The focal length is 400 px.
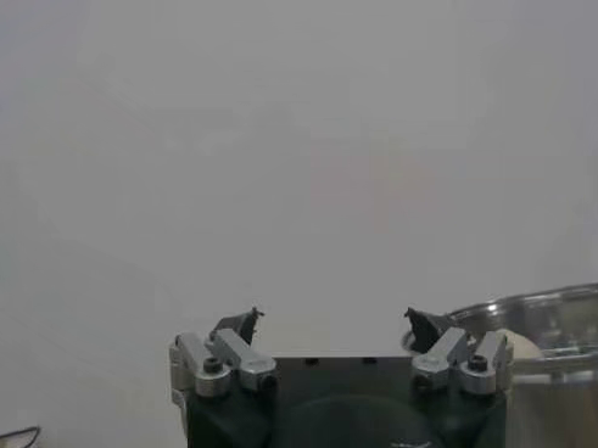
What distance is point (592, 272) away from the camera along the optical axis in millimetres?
692

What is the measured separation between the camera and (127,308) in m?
0.67

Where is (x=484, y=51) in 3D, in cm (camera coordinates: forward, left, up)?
(71.8, -33.9, 31.5)

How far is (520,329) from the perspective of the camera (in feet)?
1.60

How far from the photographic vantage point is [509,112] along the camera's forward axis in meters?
0.71

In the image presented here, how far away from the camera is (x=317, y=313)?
67.7 cm

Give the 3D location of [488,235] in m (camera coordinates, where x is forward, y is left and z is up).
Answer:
(0.694, -0.336, -0.020)

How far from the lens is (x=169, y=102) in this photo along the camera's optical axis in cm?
69.4

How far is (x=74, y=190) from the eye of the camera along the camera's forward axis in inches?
26.70

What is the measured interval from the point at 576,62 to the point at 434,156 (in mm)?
330

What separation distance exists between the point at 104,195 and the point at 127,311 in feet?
0.64

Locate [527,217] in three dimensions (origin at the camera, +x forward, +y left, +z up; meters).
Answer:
(0.698, -0.409, 0.012)

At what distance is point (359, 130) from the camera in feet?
2.31

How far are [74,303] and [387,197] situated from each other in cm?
55.3

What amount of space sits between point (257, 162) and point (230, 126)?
3.09 inches

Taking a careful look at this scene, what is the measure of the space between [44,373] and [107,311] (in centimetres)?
13.9

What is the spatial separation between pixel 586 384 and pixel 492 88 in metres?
0.60

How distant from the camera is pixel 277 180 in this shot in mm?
692
